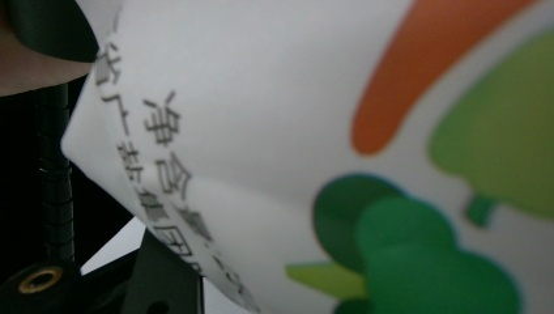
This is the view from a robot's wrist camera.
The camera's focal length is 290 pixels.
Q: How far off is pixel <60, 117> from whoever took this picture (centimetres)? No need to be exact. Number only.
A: 12
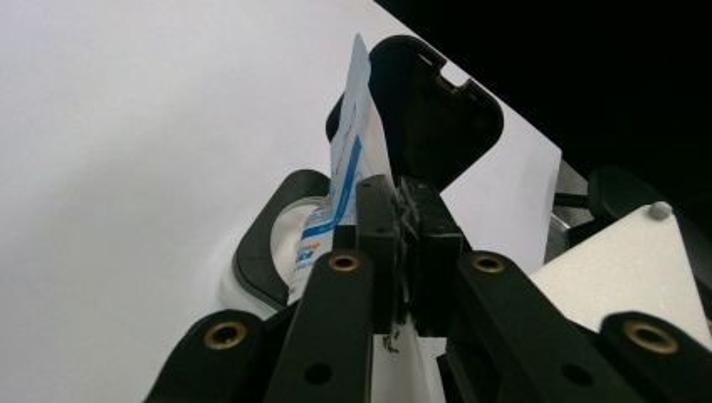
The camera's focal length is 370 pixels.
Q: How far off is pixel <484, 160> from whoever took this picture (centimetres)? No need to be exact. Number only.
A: 40
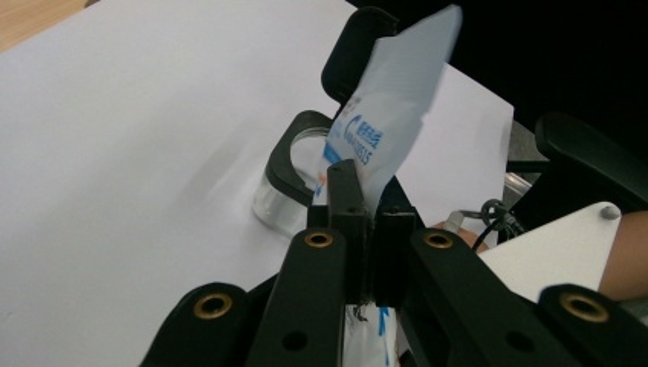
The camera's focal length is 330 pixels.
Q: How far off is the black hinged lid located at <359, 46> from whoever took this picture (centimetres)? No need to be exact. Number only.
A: 23
